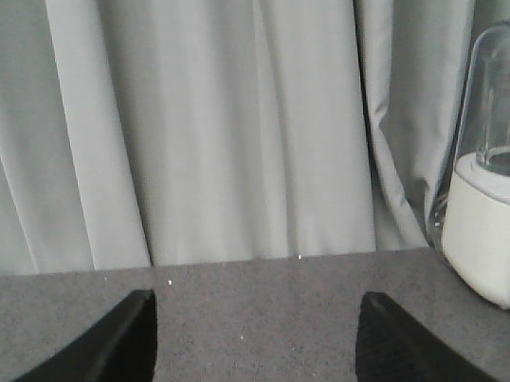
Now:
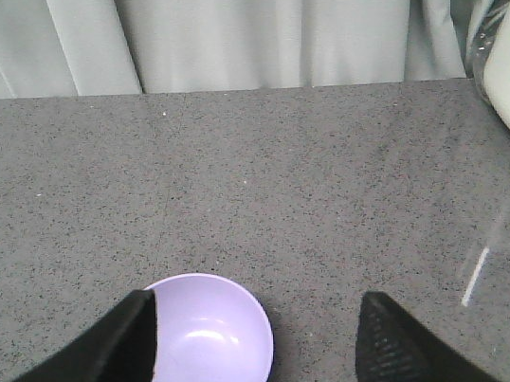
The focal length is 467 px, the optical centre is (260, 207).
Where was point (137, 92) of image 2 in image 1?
[147, 265]
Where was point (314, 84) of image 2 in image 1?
[300, 255]
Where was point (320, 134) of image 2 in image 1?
[308, 295]
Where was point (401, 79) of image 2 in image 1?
[374, 249]
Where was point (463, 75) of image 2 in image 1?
[425, 245]
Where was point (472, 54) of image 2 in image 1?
[430, 228]
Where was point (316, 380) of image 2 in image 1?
out of view
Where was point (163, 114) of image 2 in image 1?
[169, 282]
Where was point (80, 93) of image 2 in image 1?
[96, 267]
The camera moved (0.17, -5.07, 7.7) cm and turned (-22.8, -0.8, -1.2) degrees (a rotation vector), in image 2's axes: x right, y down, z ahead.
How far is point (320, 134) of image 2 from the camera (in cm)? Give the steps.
Same point in image 1: (308, 295)
Lens distortion: small
Without the rotation = (308, 295) rotated by (22.8, 0.8, 1.2) degrees = (315, 108)
Shift in y = 108 − 134 = -26 px
Pixels from centre = 108 − 207 = -99 px
Depth = (focal length × move down − pixels from centre × move ahead) / shift = (467 × (-5.07) − (-99) × 7.7) / (-26) = (-2367.69 − (-762.3)) / (-26) = -1605.39 / (-26) = 61.7 cm
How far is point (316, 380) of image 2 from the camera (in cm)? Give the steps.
Same point in image 1: out of view, so can't triangulate
Depth by eye ≈ 39.8 cm
